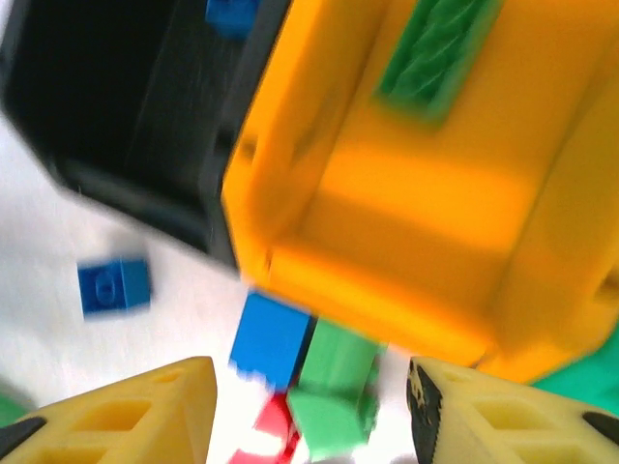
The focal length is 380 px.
Looking at the blue lego at (x=274, y=333), you'd find the gripper off to the right in this shot.
To reach the orange-yellow bin at (x=458, y=242), the blue lego at (x=274, y=333) would have to move horizontally in the image, toward the right.
the on-screen vertical direction for getting the orange-yellow bin at (x=458, y=242) to the blue lego at (x=274, y=333) is down
